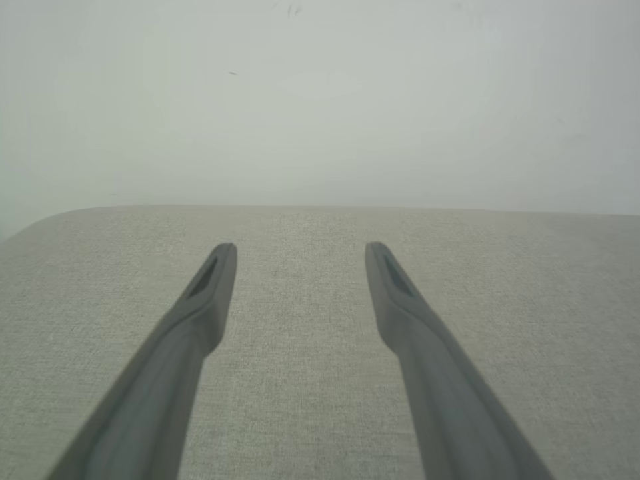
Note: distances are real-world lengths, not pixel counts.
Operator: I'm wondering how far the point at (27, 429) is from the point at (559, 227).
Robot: 56.1 cm
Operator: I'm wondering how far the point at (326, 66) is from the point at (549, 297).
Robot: 47.3 cm
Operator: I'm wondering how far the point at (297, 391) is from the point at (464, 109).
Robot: 57.2 cm
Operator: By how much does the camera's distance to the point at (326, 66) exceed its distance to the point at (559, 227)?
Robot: 12.4 cm
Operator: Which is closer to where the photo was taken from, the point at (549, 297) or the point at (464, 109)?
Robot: the point at (549, 297)
